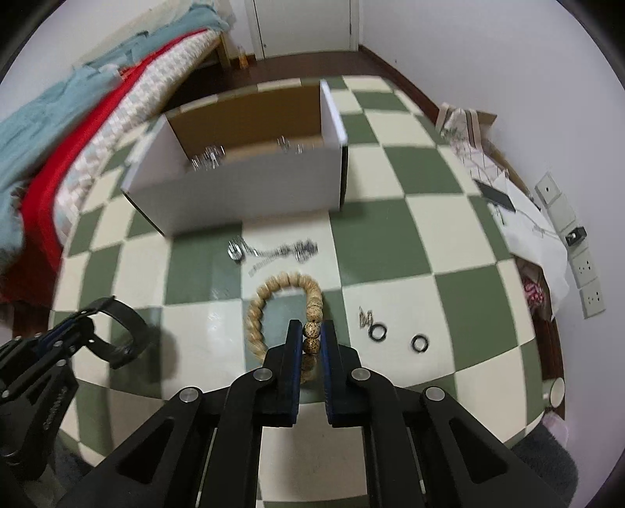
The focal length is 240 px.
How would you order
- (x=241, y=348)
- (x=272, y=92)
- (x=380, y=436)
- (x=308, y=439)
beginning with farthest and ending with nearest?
(x=272, y=92) → (x=241, y=348) → (x=308, y=439) → (x=380, y=436)

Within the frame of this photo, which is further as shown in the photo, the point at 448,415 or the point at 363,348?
the point at 363,348

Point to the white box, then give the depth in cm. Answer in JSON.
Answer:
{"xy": [254, 184], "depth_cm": 16.3}

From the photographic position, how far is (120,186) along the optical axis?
0.251m

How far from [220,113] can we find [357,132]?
0.158m

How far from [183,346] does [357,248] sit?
15.7 cm

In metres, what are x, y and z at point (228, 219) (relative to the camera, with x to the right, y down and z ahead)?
(-0.071, -0.040, 0.197)

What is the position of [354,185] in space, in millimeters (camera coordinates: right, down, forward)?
(41, -75, 214)

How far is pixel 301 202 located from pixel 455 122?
0.649 m

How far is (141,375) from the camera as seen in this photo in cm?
14.9

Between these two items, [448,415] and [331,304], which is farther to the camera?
[331,304]

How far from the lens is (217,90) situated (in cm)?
125.0

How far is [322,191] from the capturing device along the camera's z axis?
0.585ft

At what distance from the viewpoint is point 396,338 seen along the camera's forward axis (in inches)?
6.12

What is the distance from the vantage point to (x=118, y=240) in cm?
20.9

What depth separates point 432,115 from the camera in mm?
953

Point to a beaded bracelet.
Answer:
[274,293]

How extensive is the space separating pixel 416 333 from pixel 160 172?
0.881ft

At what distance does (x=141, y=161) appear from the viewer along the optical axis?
0.529 feet
